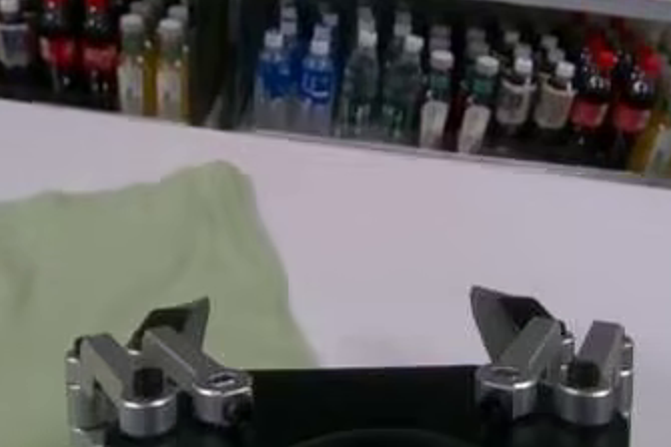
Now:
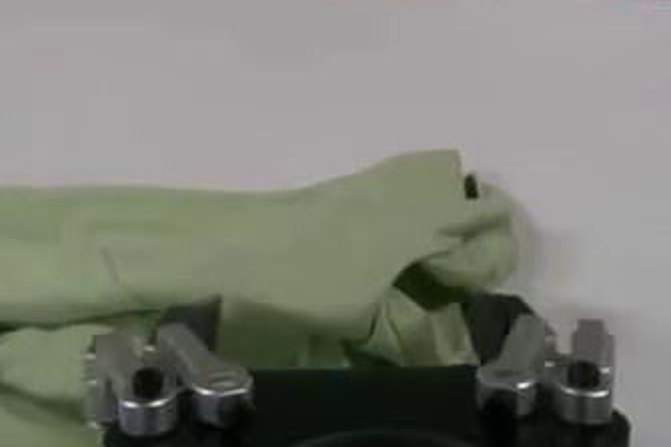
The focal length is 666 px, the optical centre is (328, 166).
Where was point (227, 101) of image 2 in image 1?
[12, 359]
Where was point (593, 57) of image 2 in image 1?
[562, 287]
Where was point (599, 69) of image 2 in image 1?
[571, 310]
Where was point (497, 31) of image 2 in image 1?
[434, 231]
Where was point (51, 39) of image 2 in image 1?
out of view
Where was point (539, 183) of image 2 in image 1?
out of view
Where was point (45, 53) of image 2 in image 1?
out of view
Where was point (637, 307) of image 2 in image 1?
out of view
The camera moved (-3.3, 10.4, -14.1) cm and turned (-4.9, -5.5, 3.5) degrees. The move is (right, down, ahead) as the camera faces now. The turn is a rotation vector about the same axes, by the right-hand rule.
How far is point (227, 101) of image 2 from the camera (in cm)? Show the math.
Match in image 1: (12, 359)
Lens distortion: small
With the camera's turn undone = (12, 359) rotated by (4.9, 5.5, -3.5) degrees = (103, 308)
Shift in y = 308 − 101 = 207 px
Pixels from centre = 308 − 166 = 142 px
Depth = (focal length × move down − pixels from centre × move ahead) / shift = (666 × 10.4 − 142 × (-14.1)) / 207 = (6926.4 − (-2002.2)) / 207 = 8928.6 / 207 = 43.1 cm
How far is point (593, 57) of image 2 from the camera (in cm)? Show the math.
Match in image 1: (562, 287)
Lens distortion: small
With the camera's turn undone = (562, 287) rotated by (4.9, 5.5, -3.5) degrees = (639, 216)
Shift in y = 216 − 57 = 159 px
Pixels from centre = 216 − 166 = 50 px
Depth = (focal length × move down − pixels from centre × move ahead) / shift = (666 × 10.4 − 50 × (-14.1)) / 159 = (6926.4 − (-705)) / 159 = 7631.4 / 159 = 48.0 cm
